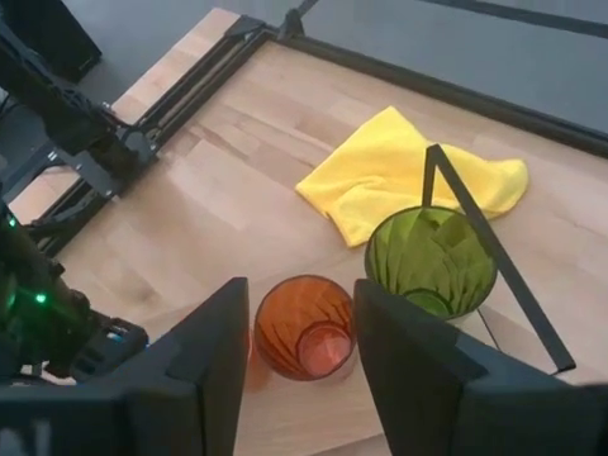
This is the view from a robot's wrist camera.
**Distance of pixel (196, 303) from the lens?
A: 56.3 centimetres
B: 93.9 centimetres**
A

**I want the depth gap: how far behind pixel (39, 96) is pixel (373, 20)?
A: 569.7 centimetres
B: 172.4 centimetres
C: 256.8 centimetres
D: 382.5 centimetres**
B

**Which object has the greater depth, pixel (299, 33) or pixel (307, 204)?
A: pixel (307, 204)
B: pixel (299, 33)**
B

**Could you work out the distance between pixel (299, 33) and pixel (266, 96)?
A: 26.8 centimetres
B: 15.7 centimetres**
B

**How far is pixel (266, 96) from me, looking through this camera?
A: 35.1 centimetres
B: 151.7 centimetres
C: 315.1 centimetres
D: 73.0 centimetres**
D

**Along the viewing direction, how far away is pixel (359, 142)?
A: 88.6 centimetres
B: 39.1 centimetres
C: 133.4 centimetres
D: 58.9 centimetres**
D

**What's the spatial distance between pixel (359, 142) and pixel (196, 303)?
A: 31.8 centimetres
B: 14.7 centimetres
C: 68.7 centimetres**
A

